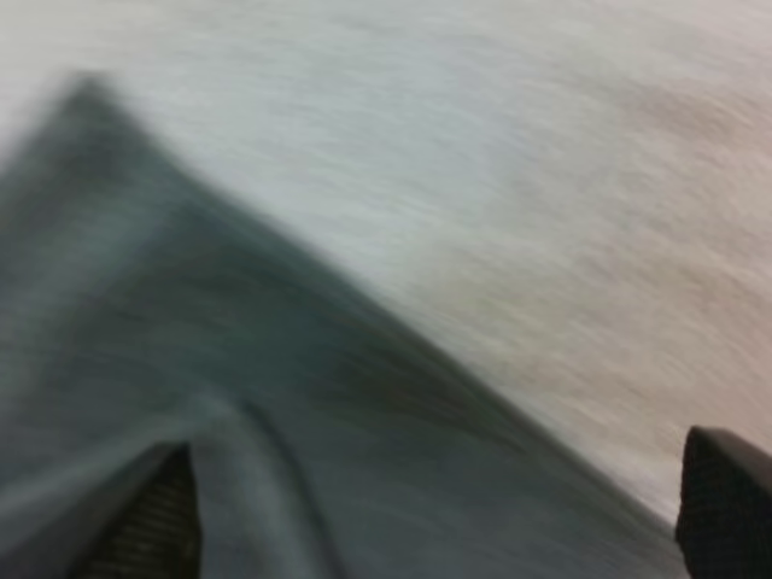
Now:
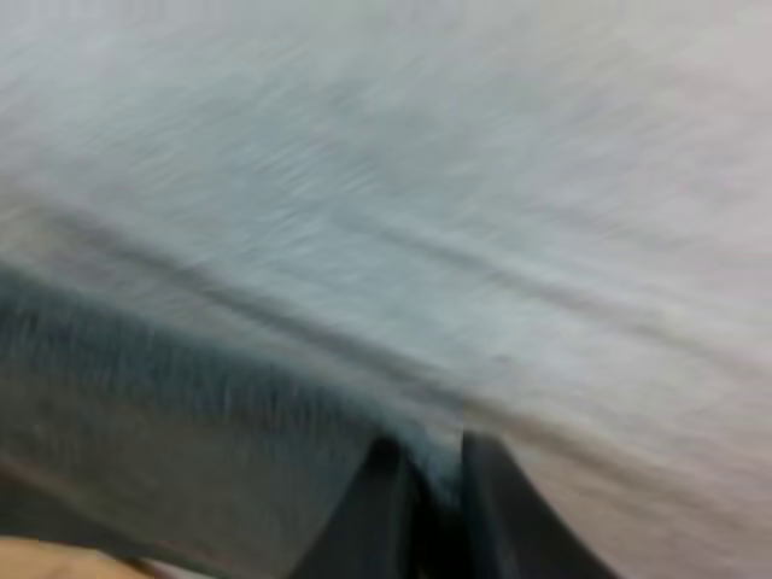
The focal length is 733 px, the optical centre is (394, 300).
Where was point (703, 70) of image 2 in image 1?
[730, 86]
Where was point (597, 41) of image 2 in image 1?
[532, 48]
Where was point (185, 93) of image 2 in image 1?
out of view
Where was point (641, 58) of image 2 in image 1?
[614, 74]
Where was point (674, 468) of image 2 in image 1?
out of view
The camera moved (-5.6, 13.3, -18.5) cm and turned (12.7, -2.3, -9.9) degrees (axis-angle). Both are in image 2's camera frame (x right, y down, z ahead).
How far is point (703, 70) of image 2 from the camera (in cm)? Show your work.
Same point in image 1: (730, 86)
Lens distortion: small
With the camera's turn undone = (730, 86) rotated by (-12.7, 2.3, 9.9) degrees = (773, 313)
Parallax in y = 313 - 70 = 243 px
Pixels from centre = 313 - 300 = 13 px
Depth = (focal length * move down - pixels from centre * move ahead) / parallax = (733 * 13.3 - 13 * (-18.5)) / 243 = (9748.9 - (-240.5)) / 243 = 9989.4 / 243 = 41.1 cm
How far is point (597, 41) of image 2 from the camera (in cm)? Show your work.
Same point in image 1: (532, 48)
Lens distortion: small
With the camera's turn undone = (532, 48) rotated by (-12.7, 2.3, 9.9) degrees = (582, 246)
Parallax in y = 246 - 41 = 205 px
Pixels from centre = 246 - 300 = -54 px
Depth = (focal length * move down - pixels from centre * move ahead) / parallax = (733 * 13.3 - (-54) * (-18.5)) / 205 = (9748.9 - 999) / 205 = 8749.9 / 205 = 42.7 cm
